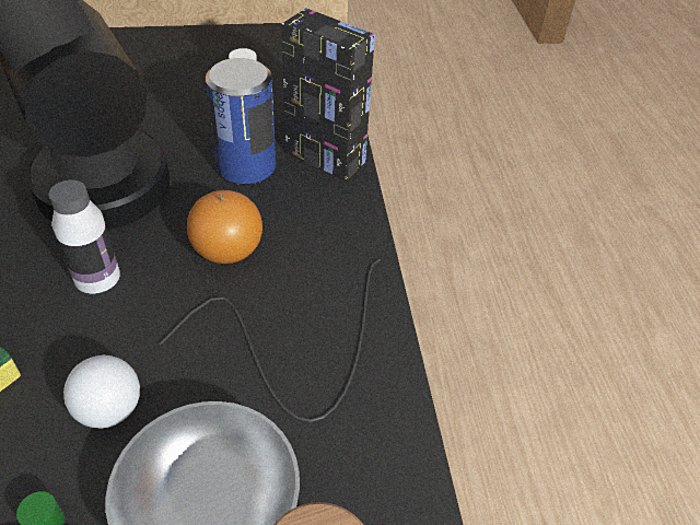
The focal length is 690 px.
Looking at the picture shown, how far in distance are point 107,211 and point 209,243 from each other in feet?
0.41

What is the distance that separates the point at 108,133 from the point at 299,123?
0.21 meters

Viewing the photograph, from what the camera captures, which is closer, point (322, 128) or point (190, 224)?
point (190, 224)

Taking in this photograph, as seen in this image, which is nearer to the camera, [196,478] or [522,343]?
[196,478]

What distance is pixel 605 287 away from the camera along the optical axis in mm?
1565

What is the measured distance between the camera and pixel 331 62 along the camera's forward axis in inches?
26.41

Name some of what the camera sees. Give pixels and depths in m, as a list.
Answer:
- box [327,92]: 0.699 m
- bottle [83,237]: 0.594 m
- ball [102,392]: 0.518 m

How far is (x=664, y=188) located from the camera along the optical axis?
1.81 m

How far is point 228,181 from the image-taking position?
76.1 cm

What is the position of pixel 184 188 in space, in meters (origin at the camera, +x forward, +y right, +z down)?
(0.750, -0.181, -0.081)

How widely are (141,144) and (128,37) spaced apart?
29.2 centimetres

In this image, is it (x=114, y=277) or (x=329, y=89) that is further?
(x=329, y=89)

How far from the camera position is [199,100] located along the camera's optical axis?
0.86 meters

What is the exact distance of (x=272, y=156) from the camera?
753mm

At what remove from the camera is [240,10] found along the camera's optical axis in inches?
38.43

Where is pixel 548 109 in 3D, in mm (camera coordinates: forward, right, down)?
(2027, 586, -451)

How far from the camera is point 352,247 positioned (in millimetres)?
701

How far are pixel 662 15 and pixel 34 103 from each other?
243.9 cm
